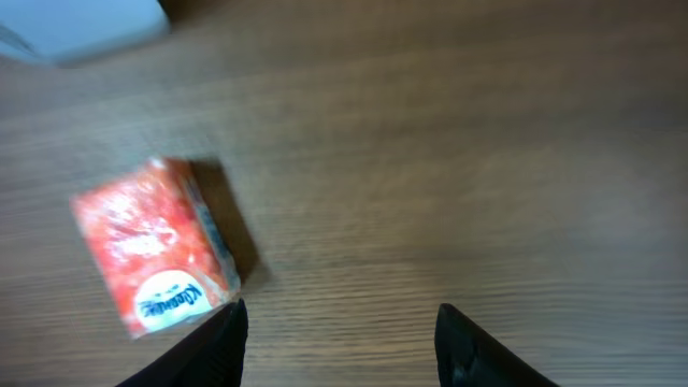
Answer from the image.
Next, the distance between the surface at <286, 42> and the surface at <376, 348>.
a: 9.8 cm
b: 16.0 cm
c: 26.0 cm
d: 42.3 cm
b: 16.0 cm
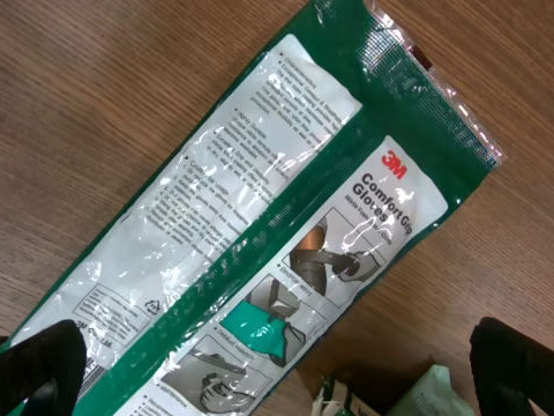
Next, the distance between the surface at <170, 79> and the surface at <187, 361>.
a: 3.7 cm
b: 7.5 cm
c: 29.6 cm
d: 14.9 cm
d: 14.9 cm
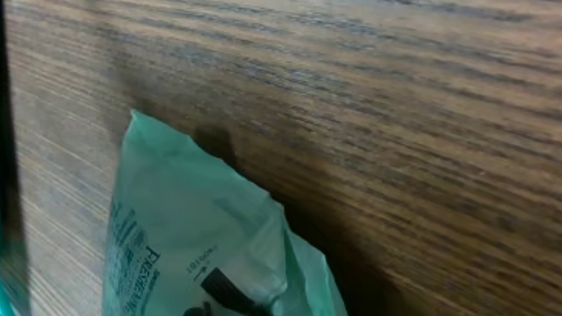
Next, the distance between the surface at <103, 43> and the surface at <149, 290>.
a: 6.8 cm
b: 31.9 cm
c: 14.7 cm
a: 6.8 cm
